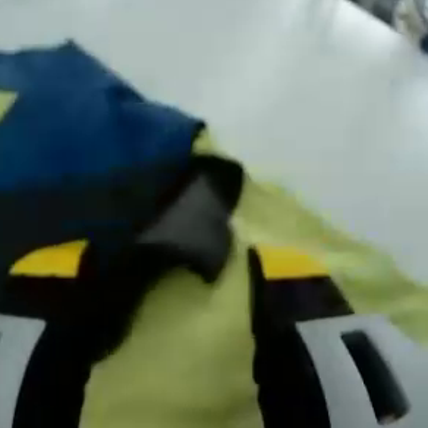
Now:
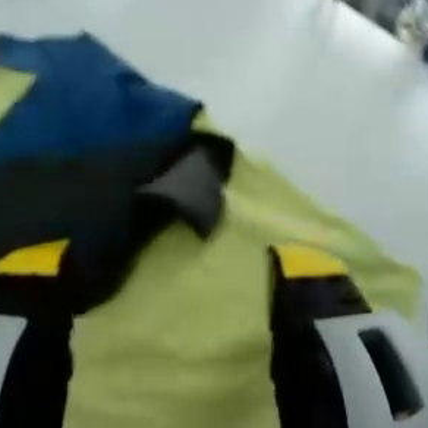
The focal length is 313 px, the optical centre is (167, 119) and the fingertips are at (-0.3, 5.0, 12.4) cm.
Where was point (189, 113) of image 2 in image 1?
[191, 133]
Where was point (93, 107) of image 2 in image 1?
[80, 128]
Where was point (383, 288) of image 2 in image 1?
[400, 310]
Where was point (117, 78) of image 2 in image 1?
[107, 92]
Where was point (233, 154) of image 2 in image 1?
[242, 180]
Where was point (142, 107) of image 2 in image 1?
[138, 125]
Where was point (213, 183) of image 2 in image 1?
[219, 216]
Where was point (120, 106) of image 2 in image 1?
[112, 123]
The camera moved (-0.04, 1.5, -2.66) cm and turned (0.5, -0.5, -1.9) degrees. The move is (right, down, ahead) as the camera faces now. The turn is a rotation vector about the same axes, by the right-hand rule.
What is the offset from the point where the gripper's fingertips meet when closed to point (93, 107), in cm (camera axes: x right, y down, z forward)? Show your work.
Same point in image 1: (80, 128)
Lens distortion: small
Without the rotation = (80, 128) rotated by (-0.5, 0.5, 1.9) degrees = (83, 128)
Disparity in y = 128 - 107 = 21 px
Pixels from centre = 128 - 119 = 9 px
Depth = (focal length × move down - pixels from centre × move ahead) / disparity = (313 × 1.5 - 9 × (-2.66)) / 21 = (469.5 - (-23.94)) / 21 = 493.44 / 21 = 23.5 cm
Right of the camera = (x - centre x) × depth / focal length = (93 - 167) × 23.5 / 313 = -5.6 cm
Down from the camera = (y - centre y) × depth / focal length = (107 - 119) × 23.5 / 313 = -0.9 cm
From the fingertips = (right, down, depth) - fingertips = (-5.6, -0.9, 23.5) - (-0.3, 5.0, 12.4) = (-5.3, -5.9, 11.1) cm
If I closed now, would that point be between the fingertips? no
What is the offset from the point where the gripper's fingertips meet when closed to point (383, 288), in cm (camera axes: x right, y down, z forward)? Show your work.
Same point in image 1: (400, 310)
Lens distortion: too large to triangulate
Depth ≈ 16.6 cm
Right of the camera ≈ 16.1 cm
Down from the camera ≈ 12.6 cm
From the fingertips = (right, down, depth) - fingertips = (16.1, 12.6, 16.6) - (-0.3, 5.0, 12.4) = (16.4, 7.6, 4.2) cm
If I closed now, would that point be between the fingertips? no
